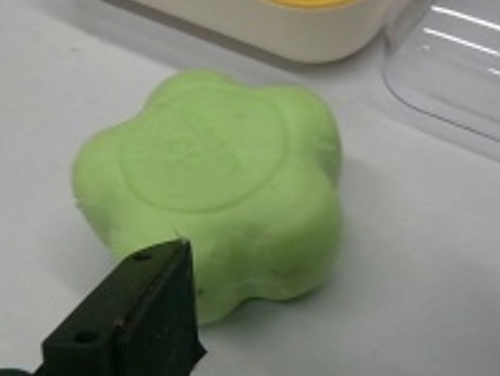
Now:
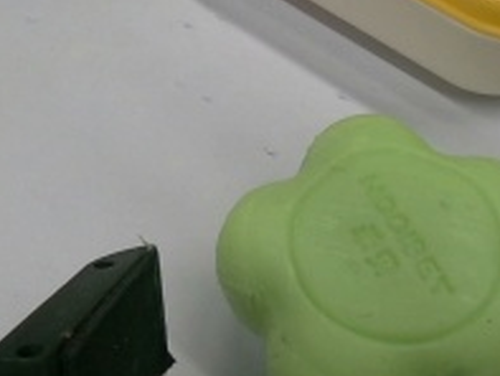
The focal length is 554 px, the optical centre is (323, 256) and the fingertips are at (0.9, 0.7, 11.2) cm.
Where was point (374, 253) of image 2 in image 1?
[184, 156]
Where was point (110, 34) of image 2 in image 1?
[10, 64]
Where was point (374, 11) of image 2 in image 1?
[214, 10]
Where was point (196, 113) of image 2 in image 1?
[81, 112]
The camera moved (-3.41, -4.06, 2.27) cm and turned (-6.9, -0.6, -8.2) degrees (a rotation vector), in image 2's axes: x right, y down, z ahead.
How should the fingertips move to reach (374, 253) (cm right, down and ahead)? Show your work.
Match in image 1: (184, 156)
Lens distortion: small
Corrected for the turn = (184, 156) rotated by (6.9, 0.6, 8.2) degrees = (207, 67)
Disparity in y = 67 − 253 = -186 px
Pixels from centre = 67 − 256 = -189 px
Depth = (focal length × move down − pixels from centre × move ahead) ÷ disparity = (554 × (-4.06) − (-189) × 2.27) ÷ (-186) = (-2249.24 − (-429.03)) ÷ (-186) = -1820.21 ÷ (-186) = 9.8 cm
Right of the camera = (x − centre x) × depth ÷ focal length = (374 − 323) × 9.8 ÷ 554 = 0.9 cm
Down from the camera = (y − centre y) × depth ÷ focal length = (253 − 256) × 9.8 ÷ 554 = -0.1 cm
From the fingertips = (right, down, depth) − fingertips = (0.9, -0.1, 9.8) − (0.9, 0.7, 11.2) = (0.0, -0.8, -1.4) cm
Between the fingers? maybe
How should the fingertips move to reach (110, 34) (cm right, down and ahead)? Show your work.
Match in image 1: (10, 64)
Lens distortion: small
Corrected for the turn = (10, 64) rotated by (6.9, 0.6, 8.2) degrees = (37, -58)
Disparity in y = -58 − 34 = -92 px
Pixels from centre = -58 − 256 = -314 px
Depth = (focal length × move down − pixels from centre × move ahead) ÷ disparity = (554 × (-4.06) − (-314) × 2.27) ÷ (-92) = (-2249.24 − (-712.78)) ÷ (-92) = -1536.46 ÷ (-92) = 16.7 cm
Right of the camera = (x − centre x) × depth ÷ focal length = (110 − 323) × 16.7 ÷ 554 = -6.4 cm
Down from the camera = (y − centre y) × depth ÷ focal length = (34 − 256) × 16.7 ÷ 554 = -6.7 cm
From the fingertips = (right, down, depth) − fingertips = (-6.4, -6.7, 16.7) − (0.9, 0.7, 11.2) = (-7.3, -7.4, 5.5) cm
Between the fingers? no
